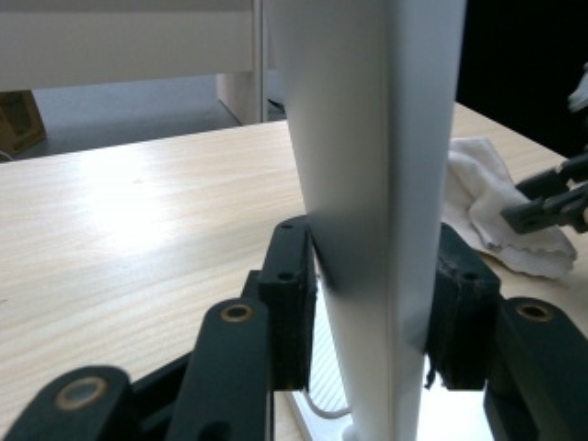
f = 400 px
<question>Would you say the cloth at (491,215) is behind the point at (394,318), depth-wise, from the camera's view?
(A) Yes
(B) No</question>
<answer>A</answer>
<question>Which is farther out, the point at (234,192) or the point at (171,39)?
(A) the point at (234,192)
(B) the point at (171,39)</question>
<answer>B</answer>
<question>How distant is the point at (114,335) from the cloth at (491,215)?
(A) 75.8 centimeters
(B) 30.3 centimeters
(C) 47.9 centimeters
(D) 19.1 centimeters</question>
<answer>B</answer>
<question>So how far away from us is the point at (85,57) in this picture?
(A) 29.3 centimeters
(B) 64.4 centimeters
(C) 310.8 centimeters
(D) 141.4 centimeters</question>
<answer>D</answer>
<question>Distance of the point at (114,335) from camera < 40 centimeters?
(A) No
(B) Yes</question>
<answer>B</answer>
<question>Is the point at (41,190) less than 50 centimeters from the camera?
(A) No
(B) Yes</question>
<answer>B</answer>
